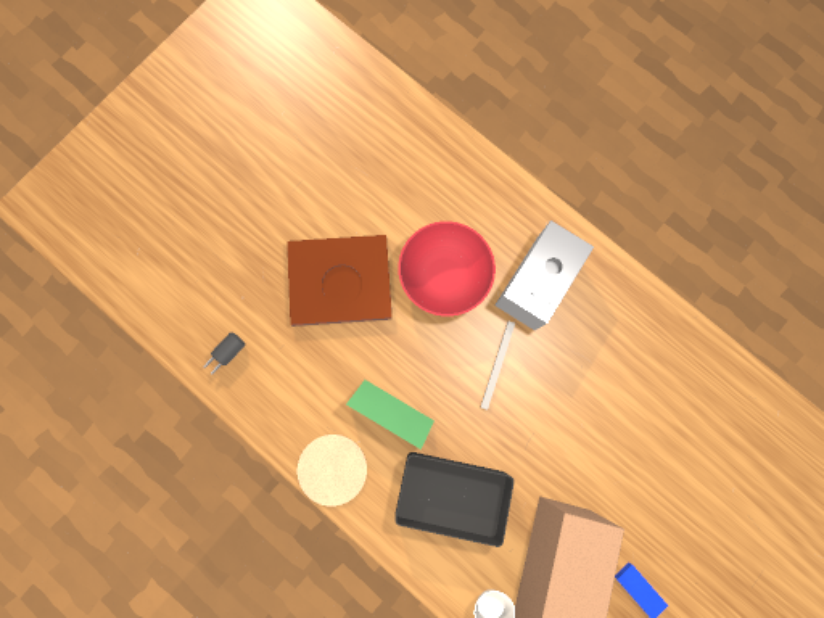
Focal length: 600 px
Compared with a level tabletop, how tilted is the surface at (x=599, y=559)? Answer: Approximately 0°
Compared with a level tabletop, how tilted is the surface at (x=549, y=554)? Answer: Approximately 88°
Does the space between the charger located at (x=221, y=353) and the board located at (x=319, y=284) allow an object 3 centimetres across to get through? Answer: Yes
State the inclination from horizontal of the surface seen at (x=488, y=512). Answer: Approximately 0°
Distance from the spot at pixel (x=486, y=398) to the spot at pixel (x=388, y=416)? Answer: Approximately 13 centimetres
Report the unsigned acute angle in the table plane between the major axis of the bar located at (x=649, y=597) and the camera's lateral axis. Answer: Approximately 49°
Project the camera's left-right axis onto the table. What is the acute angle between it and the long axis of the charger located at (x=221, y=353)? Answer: Approximately 48°
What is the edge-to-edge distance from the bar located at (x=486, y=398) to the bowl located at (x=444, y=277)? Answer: Approximately 5 centimetres
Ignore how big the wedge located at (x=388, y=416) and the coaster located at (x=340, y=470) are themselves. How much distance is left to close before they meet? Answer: Approximately 4 centimetres
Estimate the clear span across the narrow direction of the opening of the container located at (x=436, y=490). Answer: Approximately 8 centimetres
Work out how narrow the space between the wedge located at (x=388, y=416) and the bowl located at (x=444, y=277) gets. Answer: Approximately 12 centimetres
